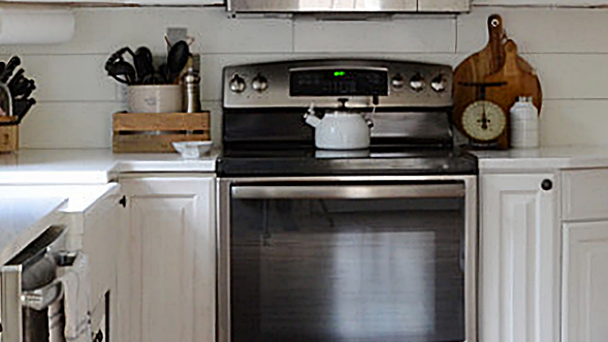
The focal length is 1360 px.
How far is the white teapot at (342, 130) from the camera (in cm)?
439.8
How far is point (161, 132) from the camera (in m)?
4.457
